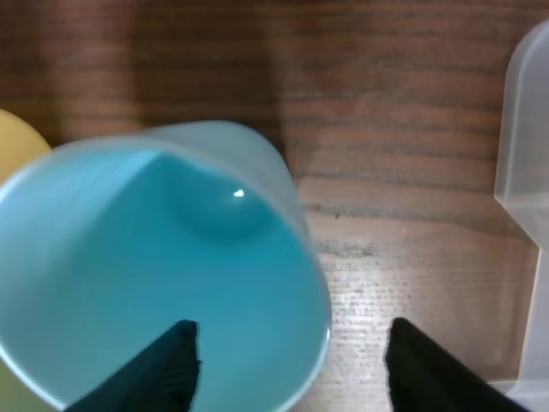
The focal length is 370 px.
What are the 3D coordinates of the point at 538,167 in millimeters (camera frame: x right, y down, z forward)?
(109, -16, 149)

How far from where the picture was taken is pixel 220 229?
0.16 metres

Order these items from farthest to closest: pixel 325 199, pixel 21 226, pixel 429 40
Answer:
pixel 325 199, pixel 429 40, pixel 21 226

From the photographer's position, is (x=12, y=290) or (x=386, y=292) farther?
(x=386, y=292)

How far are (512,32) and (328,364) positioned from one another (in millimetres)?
169

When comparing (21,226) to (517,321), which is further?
(517,321)

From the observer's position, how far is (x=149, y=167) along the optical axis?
0.15 metres

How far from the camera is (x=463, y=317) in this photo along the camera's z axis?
177mm

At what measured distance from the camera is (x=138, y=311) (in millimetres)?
118

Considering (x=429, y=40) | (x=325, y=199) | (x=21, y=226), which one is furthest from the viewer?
(x=325, y=199)

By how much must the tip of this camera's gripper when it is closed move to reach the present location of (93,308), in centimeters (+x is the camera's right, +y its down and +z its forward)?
(-5.3, -0.5, 1.2)

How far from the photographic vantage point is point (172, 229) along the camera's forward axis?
154 millimetres

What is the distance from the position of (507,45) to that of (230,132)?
0.11 meters

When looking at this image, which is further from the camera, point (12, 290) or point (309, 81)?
point (309, 81)

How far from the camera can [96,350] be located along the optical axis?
10.1cm

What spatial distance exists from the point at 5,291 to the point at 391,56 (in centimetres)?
13.9

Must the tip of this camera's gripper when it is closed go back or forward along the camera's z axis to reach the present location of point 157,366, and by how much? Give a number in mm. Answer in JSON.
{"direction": "back", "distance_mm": 25}

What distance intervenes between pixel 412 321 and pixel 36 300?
15.7 cm

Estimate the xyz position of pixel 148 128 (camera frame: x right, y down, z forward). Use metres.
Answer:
(-0.051, -0.031, 0.153)

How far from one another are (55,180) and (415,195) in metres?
0.13

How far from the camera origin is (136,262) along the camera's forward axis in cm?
13.1

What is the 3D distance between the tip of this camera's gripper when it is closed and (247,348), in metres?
0.02

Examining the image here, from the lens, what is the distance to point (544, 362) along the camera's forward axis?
0.18m

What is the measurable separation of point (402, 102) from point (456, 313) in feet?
0.35

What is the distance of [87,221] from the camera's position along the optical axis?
11.1 cm

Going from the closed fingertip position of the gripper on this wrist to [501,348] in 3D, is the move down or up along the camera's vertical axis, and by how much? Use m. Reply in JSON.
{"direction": "down", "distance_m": 0.038}

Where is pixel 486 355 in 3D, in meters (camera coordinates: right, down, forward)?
(0.108, 0.076, 0.184)
